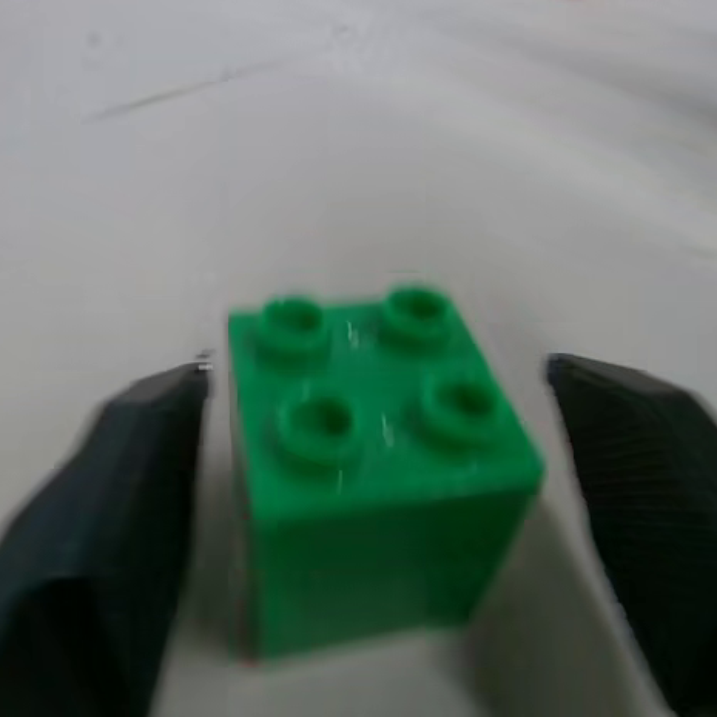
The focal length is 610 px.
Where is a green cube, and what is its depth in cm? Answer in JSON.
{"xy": [373, 454], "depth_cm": 7.0}
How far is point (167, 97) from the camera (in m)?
0.230
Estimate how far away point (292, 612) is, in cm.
7.6
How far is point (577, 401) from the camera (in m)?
0.090
